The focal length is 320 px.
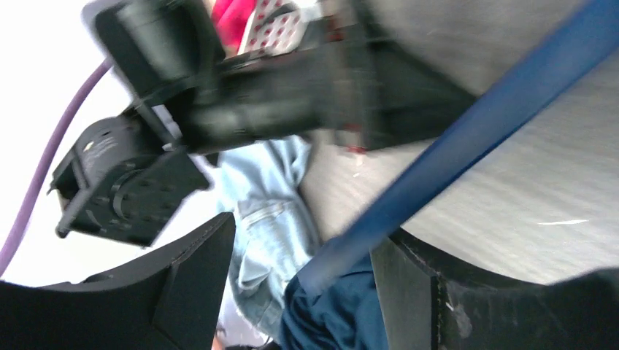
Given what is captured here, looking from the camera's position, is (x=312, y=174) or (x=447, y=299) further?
(x=312, y=174)

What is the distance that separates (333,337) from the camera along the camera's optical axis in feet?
1.29

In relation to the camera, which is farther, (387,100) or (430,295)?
(387,100)

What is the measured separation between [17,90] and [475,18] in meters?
0.51

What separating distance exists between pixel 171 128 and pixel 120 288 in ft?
0.51

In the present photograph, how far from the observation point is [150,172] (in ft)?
0.60

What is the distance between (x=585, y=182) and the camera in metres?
0.20

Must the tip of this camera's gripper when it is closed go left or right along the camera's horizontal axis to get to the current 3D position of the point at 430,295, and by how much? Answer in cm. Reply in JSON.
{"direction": "right", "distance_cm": 3.3}

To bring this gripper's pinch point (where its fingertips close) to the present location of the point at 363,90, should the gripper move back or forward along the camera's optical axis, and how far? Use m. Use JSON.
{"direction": "forward", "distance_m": 0.025}

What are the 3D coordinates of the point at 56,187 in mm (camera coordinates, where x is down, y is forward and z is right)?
(5, 199, -159)

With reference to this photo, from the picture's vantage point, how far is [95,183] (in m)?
0.17

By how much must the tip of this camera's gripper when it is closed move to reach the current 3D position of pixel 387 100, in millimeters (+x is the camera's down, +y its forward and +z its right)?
(-65, 37, 52)

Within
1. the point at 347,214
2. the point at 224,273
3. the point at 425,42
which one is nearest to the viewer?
the point at 224,273

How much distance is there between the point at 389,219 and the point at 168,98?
14.9 centimetres

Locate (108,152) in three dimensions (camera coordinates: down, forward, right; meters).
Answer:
(-0.016, 0.185, -0.117)

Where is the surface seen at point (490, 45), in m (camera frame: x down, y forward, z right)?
(-0.099, 0.232, 0.137)

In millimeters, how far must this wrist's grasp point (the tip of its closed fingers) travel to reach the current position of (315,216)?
292

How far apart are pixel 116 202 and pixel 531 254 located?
0.951ft

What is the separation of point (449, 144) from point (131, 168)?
0.17 meters

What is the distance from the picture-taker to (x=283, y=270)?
1.469 feet

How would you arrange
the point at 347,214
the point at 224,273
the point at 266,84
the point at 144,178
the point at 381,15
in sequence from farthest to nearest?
the point at 347,214
the point at 381,15
the point at 266,84
the point at 144,178
the point at 224,273

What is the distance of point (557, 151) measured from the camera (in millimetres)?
213

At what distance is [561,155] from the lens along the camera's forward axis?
212 mm

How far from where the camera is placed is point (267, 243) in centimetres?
44.7

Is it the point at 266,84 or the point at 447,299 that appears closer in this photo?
the point at 447,299

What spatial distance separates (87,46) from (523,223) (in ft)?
1.71

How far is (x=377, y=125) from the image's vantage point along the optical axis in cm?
18.3
